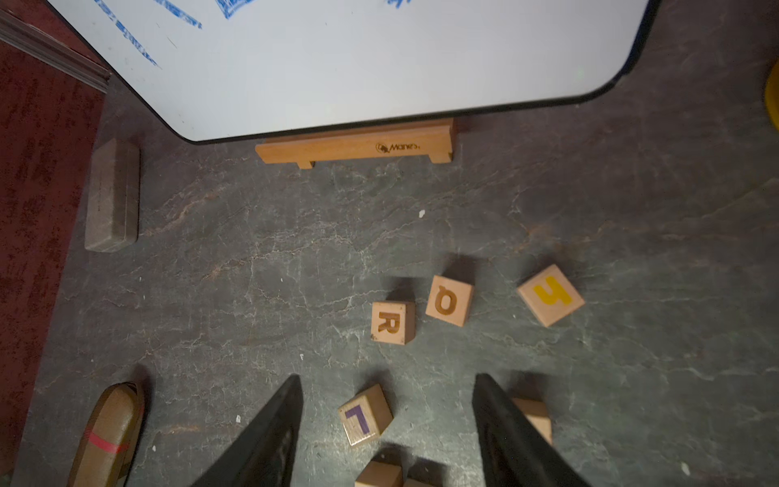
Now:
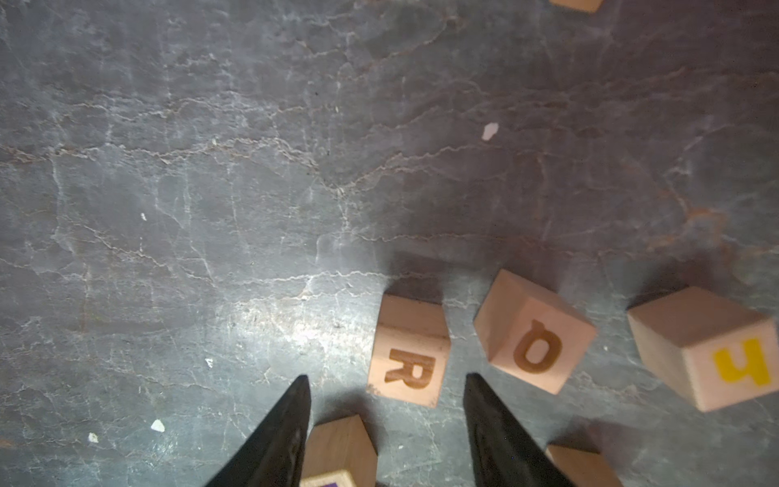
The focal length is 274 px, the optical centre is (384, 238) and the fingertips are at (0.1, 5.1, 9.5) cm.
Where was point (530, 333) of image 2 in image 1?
[440, 293]
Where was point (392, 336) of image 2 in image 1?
[379, 305]
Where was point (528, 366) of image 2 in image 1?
[443, 311]
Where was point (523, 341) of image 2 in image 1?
[437, 298]
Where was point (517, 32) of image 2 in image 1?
[424, 175]
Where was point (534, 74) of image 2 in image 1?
[435, 188]
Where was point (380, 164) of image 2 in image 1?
[377, 237]
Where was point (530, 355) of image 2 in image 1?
[442, 305]
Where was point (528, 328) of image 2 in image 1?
[438, 290]
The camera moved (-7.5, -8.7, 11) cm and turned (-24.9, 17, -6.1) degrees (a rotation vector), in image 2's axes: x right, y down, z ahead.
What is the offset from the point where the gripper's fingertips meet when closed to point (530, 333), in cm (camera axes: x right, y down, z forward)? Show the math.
Same point in image 1: (440, 293)
Lens distortion: small
Without the rotation = (440, 293) rotated by (24.9, -17, 6.1) degrees = (357, 173)
Disparity in x = 357 - 530 = -173 px
Pixels from centre = 357 - 384 = -27 px
Depth = (focal length * move right - pixels from centre * move ahead) / disparity = (274 * (-7.5) - (-27) * 11) / (-173) = (-2055 - (-297)) / (-173) = -1758 / (-173) = 10.2 cm
Right of the camera: about 5.5 cm
Down from the camera: about 3.3 cm
Offset = (right, down, depth) - fingertips = (5.5, 3.3, 10.2) - (0.1, 5.1, 9.5) = (5.4, -1.8, 0.7) cm
Between the fingers? no
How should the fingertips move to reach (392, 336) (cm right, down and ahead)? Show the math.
Same point in image 1: (379, 305)
Lens distortion: small
Without the rotation = (379, 305) rotated by (24.9, -17, 6.1) degrees = (293, 178)
Disparity in y = 178 - 336 = -158 px
Pixels from centre = 178 - 238 = -60 px
Depth = (focal length * move down - pixels from centre * move ahead) / disparity = (274 * (-8.7) - (-60) * 11) / (-158) = (-2383.8 - (-660)) / (-158) = -1723.8 / (-158) = 10.9 cm
Right of the camera: about 0.3 cm
Down from the camera: about 3.6 cm
Offset = (right, down, depth) - fingertips = (0.3, 3.6, 10.9) - (0.1, 5.1, 9.5) = (0.2, -1.5, 1.4) cm
Between the fingers? no
